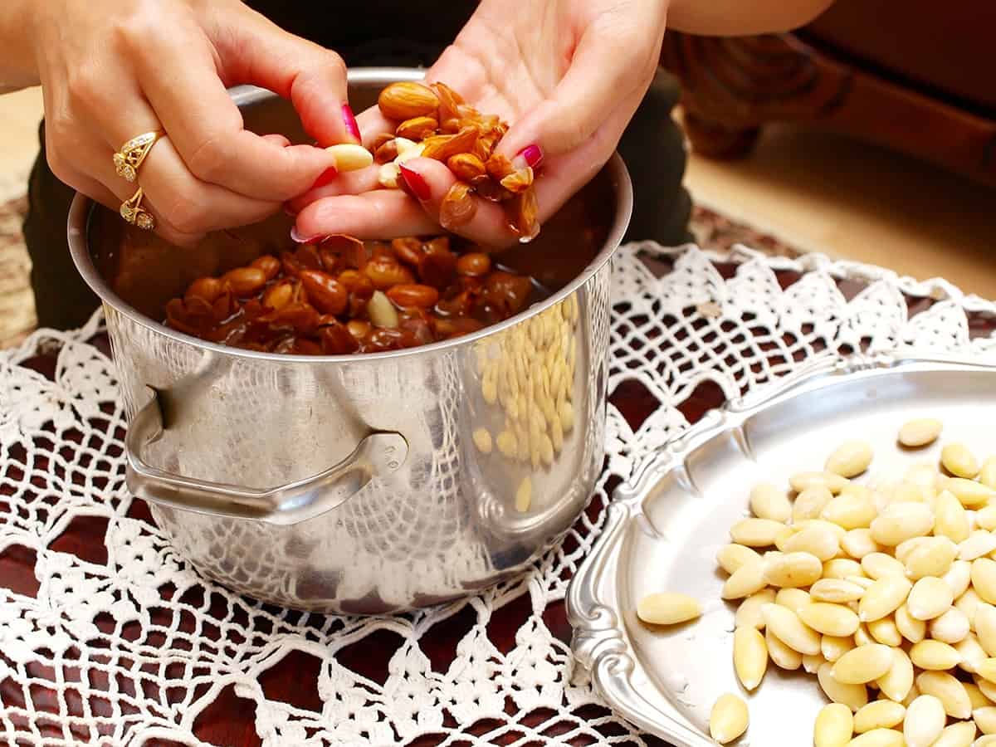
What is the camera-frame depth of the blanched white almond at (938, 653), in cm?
40.9
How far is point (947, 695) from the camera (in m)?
0.41
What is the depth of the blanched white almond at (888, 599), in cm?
42.0
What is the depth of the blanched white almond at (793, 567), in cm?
44.0
